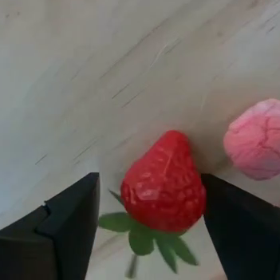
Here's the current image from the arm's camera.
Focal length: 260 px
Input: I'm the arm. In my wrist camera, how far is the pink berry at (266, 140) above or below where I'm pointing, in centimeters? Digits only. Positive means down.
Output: -2.5
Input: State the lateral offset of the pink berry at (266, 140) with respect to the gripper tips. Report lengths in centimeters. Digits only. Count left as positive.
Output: -3.8
